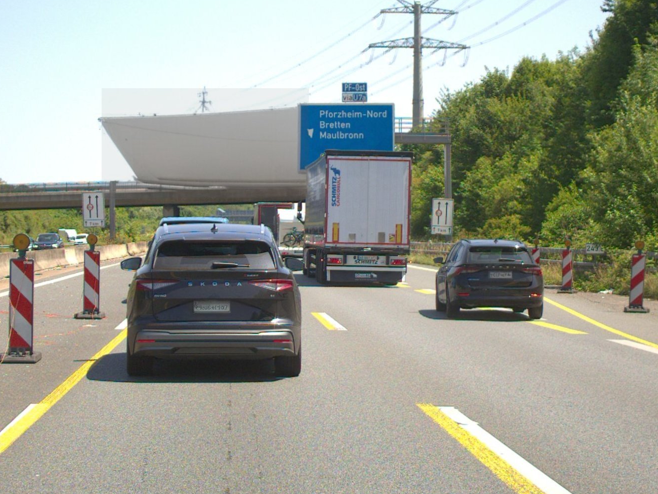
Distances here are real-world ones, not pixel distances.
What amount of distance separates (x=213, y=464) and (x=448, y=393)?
5.47 m

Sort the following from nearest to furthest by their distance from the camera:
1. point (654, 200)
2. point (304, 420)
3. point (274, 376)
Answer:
point (304, 420), point (274, 376), point (654, 200)

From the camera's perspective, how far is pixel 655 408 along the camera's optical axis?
603 inches

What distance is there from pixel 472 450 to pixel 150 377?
19.5ft

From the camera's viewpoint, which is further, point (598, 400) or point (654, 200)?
point (654, 200)

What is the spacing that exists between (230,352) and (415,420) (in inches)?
128

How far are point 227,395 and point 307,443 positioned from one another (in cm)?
368

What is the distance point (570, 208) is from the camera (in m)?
72.9

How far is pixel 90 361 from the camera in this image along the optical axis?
64.9 ft

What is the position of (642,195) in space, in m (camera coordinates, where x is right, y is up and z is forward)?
(9.67, 1.58, 52.91)

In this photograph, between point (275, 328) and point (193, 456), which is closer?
point (193, 456)

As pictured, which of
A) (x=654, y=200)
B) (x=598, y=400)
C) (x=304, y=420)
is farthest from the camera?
(x=654, y=200)

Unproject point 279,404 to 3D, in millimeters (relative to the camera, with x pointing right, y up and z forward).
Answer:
(-439, -1381, 15106)

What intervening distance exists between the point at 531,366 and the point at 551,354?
1.93m

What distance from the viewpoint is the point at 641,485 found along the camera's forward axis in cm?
1068

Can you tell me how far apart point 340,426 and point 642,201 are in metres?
40.5

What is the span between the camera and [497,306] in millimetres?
30892

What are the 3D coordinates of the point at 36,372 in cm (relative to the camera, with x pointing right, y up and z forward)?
(-313, -133, 1814)

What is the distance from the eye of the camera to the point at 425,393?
16.3m

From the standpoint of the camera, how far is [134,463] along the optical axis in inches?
440

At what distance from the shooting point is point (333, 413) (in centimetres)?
1422

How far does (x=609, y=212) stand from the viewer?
2070 inches

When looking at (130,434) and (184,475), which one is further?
(130,434)
